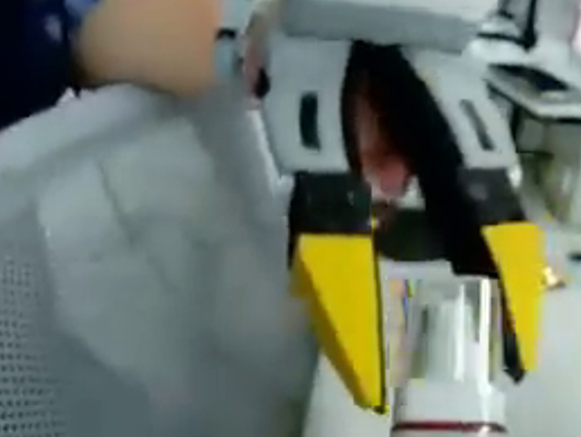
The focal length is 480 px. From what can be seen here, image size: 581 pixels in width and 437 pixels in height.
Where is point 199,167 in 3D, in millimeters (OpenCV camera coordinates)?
(-62, -33, 312)

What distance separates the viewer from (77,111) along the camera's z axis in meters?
0.233

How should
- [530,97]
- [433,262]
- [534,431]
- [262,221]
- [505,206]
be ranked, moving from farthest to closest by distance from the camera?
[530,97] → [433,262] → [262,221] → [534,431] → [505,206]

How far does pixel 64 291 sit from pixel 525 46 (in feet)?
4.768

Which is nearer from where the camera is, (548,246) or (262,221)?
(262,221)

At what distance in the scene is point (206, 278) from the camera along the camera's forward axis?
0.293 meters

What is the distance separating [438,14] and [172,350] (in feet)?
0.697

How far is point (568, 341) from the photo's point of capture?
0.295 m

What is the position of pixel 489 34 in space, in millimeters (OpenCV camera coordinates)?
(564, -569, 1278)

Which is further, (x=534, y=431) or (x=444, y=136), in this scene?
(x=534, y=431)

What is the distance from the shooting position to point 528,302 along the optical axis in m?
0.131

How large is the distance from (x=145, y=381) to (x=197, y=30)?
188 millimetres

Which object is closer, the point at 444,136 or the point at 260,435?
the point at 444,136

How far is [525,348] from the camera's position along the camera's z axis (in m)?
0.126

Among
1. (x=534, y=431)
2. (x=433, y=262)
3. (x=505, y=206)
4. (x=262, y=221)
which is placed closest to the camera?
(x=505, y=206)

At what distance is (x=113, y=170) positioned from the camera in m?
0.262

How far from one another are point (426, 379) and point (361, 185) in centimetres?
6.1

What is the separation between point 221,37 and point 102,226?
0.121 m

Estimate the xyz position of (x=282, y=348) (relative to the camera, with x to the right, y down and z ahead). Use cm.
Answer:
(-0.8, 8.5, 31.3)

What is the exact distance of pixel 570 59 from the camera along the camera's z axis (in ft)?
2.148

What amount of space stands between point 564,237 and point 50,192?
0.456 m

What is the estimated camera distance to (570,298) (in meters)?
0.341

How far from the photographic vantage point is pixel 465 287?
11.4cm
